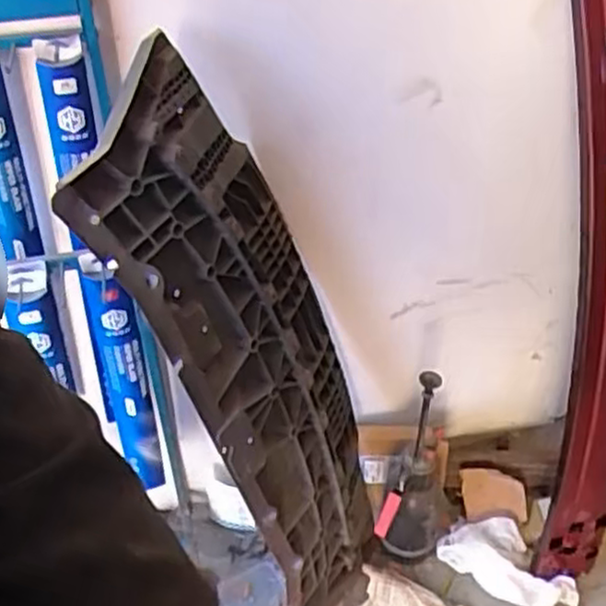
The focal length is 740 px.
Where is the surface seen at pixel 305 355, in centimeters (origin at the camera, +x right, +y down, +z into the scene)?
(0.4, 9.2, 130.5)

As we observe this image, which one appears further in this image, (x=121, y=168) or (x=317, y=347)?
(x=317, y=347)

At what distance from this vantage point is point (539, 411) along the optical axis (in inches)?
69.68

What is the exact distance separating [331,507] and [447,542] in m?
0.298

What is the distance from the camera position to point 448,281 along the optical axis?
145.7cm

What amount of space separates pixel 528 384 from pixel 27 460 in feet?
4.926

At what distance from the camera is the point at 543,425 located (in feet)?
5.905

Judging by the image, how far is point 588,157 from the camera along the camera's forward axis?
1.215 m

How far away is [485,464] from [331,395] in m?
0.493

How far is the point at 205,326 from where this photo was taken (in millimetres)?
1098

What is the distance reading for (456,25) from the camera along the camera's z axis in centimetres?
113.7

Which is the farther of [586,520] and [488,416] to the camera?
[488,416]

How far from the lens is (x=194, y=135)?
3.309ft

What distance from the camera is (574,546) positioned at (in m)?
1.516

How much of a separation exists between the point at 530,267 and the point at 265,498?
2.277 feet

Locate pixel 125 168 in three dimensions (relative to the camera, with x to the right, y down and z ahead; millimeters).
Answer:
(-223, -170, 916)

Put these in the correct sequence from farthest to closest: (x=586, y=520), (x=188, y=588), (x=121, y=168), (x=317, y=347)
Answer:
(x=586, y=520) → (x=317, y=347) → (x=121, y=168) → (x=188, y=588)

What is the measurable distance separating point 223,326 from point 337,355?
0.394m

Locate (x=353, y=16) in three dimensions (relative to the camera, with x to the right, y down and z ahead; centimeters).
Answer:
(8.0, -45.7, 115.3)

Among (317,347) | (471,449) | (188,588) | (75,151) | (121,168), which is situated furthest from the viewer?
(471,449)

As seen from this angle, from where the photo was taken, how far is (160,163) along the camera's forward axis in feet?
3.140

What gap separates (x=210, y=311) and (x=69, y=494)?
0.716 meters

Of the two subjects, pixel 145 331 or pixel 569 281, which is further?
pixel 569 281
